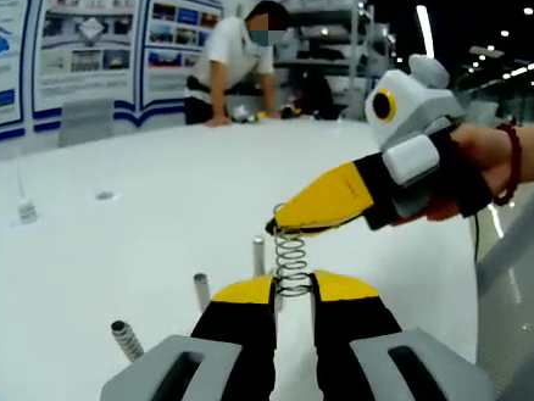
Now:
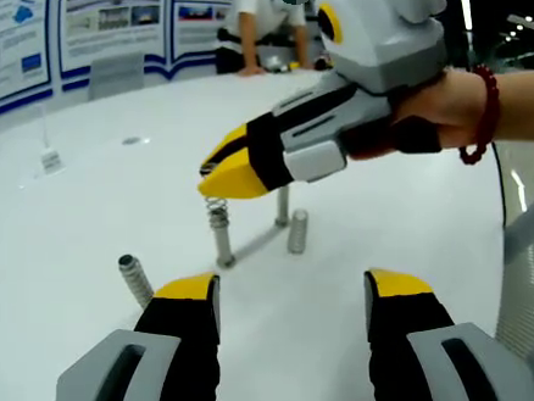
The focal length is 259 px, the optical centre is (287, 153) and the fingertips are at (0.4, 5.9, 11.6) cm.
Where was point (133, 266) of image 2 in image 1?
[125, 331]
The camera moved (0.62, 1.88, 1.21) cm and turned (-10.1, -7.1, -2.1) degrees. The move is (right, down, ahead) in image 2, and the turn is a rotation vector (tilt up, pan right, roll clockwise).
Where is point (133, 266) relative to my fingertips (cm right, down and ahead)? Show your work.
Match in image 1: (125, 331)
Lens distortion: too large to triangulate
Depth by eye ≈ 13.3 cm
Right of the camera ≈ -9.8 cm
Down from the camera ≈ 7.2 cm
Offset = (right, down, depth) − fingertips = (-9.8, 7.2, 13.3) − (0.4, 5.9, 11.6) = (-10.2, 1.3, 1.7) cm
Between the fingers? no
